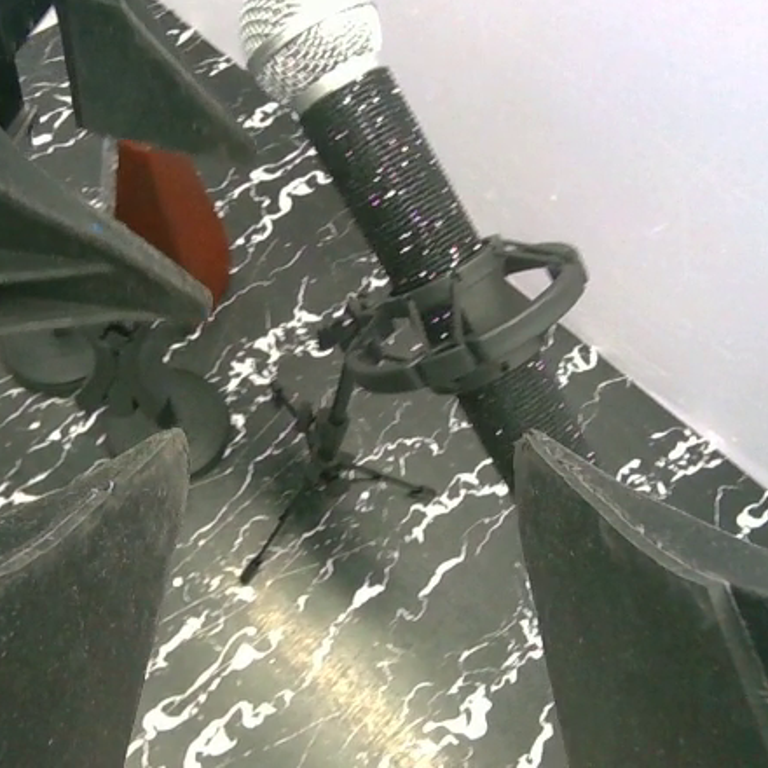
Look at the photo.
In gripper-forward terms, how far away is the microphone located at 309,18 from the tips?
around 15.2 centimeters

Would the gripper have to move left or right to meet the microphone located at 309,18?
left

